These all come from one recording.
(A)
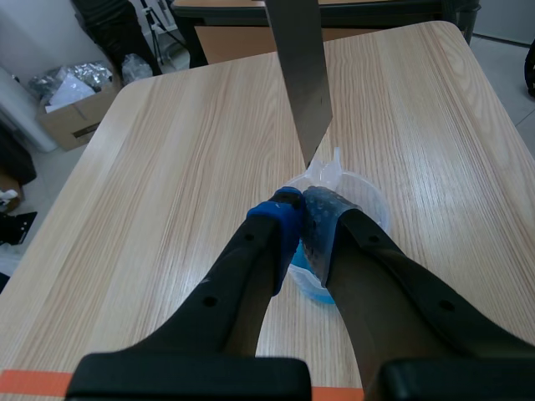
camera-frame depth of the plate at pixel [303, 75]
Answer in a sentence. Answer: Along the camera's viewing axis, the plate at pixel [303, 75] is 15.0 cm out.
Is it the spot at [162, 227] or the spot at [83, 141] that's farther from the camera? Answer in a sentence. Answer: Seen from the camera, of the spot at [162, 227] and the spot at [83, 141] the further one is the spot at [83, 141].
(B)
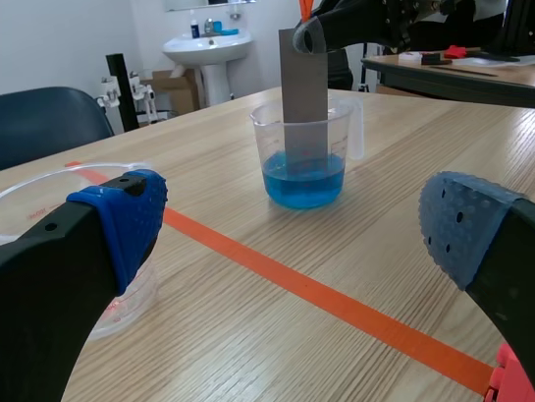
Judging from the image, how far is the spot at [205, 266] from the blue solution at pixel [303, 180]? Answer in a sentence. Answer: The direct distance between the spot at [205, 266] and the blue solution at pixel [303, 180] works out to 11.6 cm.
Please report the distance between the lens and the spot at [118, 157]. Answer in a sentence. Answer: Along the camera's viewing axis, the spot at [118, 157] is 53.4 cm out.
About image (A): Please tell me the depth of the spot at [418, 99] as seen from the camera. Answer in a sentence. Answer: The spot at [418, 99] has a depth from the camera of 42.4 cm.
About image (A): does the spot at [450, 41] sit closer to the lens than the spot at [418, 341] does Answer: no
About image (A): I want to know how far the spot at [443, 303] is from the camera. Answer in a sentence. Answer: Measured from the camera, the spot at [443, 303] is 6.7 cm away.
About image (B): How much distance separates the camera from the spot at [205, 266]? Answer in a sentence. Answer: The spot at [205, 266] lies at roughly 29.5 cm from the camera.
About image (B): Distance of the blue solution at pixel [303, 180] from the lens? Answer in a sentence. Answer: From the lens, the blue solution at pixel [303, 180] is about 34.5 cm away.
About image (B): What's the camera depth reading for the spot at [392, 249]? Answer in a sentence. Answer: The spot at [392, 249] has a depth from the camera of 29.9 cm.
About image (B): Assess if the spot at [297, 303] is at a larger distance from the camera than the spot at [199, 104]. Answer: no
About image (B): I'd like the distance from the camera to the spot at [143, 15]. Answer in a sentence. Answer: From the look of it, the spot at [143, 15] is 237.3 cm from the camera.
